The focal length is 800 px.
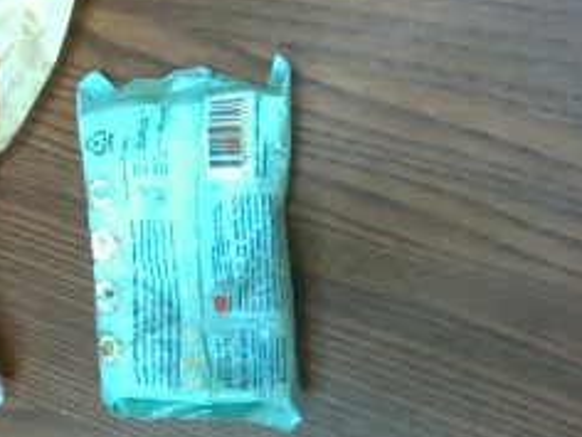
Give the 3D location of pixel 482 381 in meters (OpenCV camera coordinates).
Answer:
(0.066, 0.058, 0.290)

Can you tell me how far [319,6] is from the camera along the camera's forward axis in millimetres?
286

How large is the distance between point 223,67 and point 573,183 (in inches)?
4.90

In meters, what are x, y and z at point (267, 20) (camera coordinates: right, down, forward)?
(-0.009, -0.069, 0.289)

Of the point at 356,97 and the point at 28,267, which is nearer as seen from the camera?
the point at 356,97

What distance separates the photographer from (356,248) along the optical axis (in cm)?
29.3

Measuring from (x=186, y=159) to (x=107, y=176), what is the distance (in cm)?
3.1

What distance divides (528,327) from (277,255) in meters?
0.090

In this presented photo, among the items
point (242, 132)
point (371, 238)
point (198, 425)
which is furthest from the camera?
point (198, 425)

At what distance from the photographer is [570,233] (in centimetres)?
28.1

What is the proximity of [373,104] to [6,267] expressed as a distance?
6.27 inches

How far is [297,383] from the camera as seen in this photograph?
285 millimetres

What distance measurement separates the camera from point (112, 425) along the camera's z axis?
318 millimetres

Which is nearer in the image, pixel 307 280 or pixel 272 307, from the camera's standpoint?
pixel 272 307

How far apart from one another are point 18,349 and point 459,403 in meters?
0.176

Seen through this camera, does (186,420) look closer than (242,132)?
No

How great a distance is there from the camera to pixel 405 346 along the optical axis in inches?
11.56

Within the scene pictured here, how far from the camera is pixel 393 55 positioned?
0.930 feet

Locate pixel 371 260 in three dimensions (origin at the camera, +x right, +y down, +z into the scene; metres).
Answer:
(0.027, 0.015, 0.292)

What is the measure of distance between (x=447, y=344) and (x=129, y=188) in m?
0.125

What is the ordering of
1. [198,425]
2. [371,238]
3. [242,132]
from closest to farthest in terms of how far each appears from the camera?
[242,132] → [371,238] → [198,425]

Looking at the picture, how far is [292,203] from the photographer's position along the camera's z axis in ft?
0.967

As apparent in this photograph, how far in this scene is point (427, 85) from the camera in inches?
11.13
